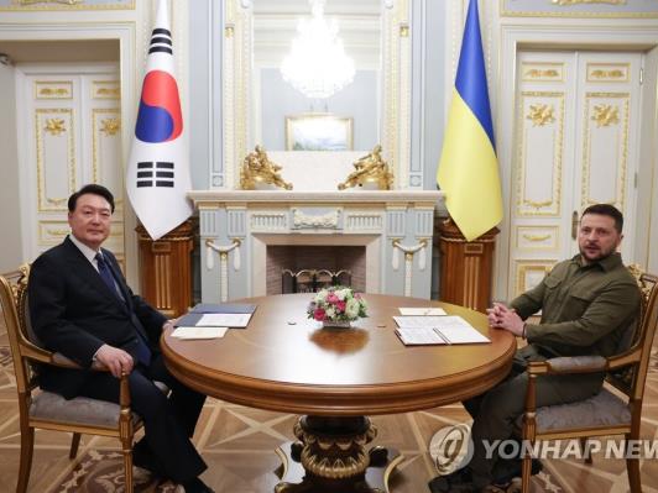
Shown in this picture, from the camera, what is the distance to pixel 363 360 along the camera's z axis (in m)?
1.50

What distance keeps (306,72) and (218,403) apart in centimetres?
276

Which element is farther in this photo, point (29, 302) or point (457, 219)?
point (457, 219)

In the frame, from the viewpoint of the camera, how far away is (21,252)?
16.6 feet

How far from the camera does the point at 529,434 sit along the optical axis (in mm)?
1652

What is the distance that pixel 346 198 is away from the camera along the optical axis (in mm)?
4180

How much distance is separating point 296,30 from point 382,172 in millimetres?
1397

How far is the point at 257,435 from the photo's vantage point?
8.11ft

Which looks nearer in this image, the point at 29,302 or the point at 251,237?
the point at 29,302

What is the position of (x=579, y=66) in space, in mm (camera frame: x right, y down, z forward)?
(2140, -1543, 4543)

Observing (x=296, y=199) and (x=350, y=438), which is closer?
(x=350, y=438)

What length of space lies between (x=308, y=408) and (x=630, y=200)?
14.4 ft

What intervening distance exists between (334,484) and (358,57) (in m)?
3.51

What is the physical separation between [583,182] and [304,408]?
416cm

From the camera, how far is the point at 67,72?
16.0 feet

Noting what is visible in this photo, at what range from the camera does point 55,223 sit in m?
5.06

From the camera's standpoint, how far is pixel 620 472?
84.1 inches

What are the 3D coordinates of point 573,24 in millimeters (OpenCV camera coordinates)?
(2010, -1832, 4375)

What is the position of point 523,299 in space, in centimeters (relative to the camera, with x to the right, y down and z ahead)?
(80, 22, 218)

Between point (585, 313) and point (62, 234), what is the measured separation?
4786 mm

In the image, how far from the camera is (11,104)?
192 inches
